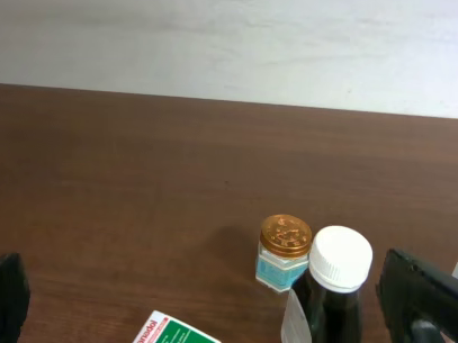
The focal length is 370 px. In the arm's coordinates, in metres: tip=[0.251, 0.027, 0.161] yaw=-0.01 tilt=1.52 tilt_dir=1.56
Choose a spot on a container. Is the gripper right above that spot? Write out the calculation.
Container: pixel (285, 241)
Spot straight below the gripper: below the picture
Error right in the picture ≈ 0.063 m
Error up in the picture ≈ 0.138 m
Picture right, in the arm's axes = (cos(yaw), sin(yaw)) = (cos(-0.01), sin(-0.01)) = (1.000, -0.010)
Picture up, in the arm's axes = (-sin(yaw), cos(yaw)) = (0.010, 1.000)
Move = error right × picture right + error up × picture up = 0.063 × (1.000, -0.010) + 0.138 × (0.010, 1.000) = (0.064, 0.137) m
Target = tip + move = (0.251, 0.027) + (0.064, 0.137) = (0.315, 0.164) m
Distance to move = √(0.064² + 0.137²) = 0.151 m
Lined up (within 0.02 m)? 0.151 ≥ 0.02, so no
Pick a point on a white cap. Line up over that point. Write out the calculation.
White cap: pixel (342, 253)
Spot straight below the gripper: below the picture
Error right in the picture ≈ 0.072 m
Error up in the picture ≈ 0.070 m
Picture right, in the arm's axes = (cos(yaw), sin(yaw)) = (cos(-0.01), sin(-0.01)) = (1.000, -0.010)
Picture up, in the arm's axes = (-sin(yaw), cos(yaw)) = (0.010, 1.000)
Move = error right × picture right + error up × picture up = 0.072 × (1.000, -0.010) + 0.070 × (0.010, 1.000) = (0.073, 0.069) m
Target = tip + move = (0.251, 0.027) + (0.073, 0.069) = (0.324, 0.096) m
Distance to move = √(0.073² + 0.069²) = 0.100 m
Lined up to begin with (within 0.02 m)? 0.100 ≥ 0.02, so no
